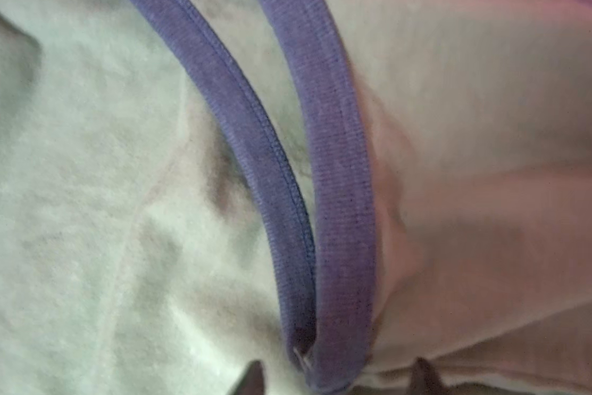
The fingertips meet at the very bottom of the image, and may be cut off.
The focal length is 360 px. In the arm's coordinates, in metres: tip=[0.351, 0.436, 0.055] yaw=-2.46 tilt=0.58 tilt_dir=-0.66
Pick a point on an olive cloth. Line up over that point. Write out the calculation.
Olive cloth: at (50, 198)
Where the gripper would land: (343, 339)
Gap right in the picture ≈ -0.108 m
Gap up in the picture ≈ 0.048 m
Picture right, in the arm's axes = (cos(yaw), sin(yaw)) = (cos(-2.46), sin(-2.46)) = (-0.777, -0.630)
Picture up, in the arm's axes = (-sin(yaw), cos(yaw)) = (0.630, -0.777)
Move = gap right × picture right + gap up × picture up = -0.108 × (-0.777, -0.630) + 0.048 × (0.630, -0.777) = (0.114, 0.031) m
Target = tip + move = (0.351, 0.436) + (0.114, 0.031) = (0.465, 0.467) m
Distance to move = √(0.114² + 0.031²) = 0.118 m
Lined up before moving (within 0.02 m)? 0.118 ≥ 0.02, so no
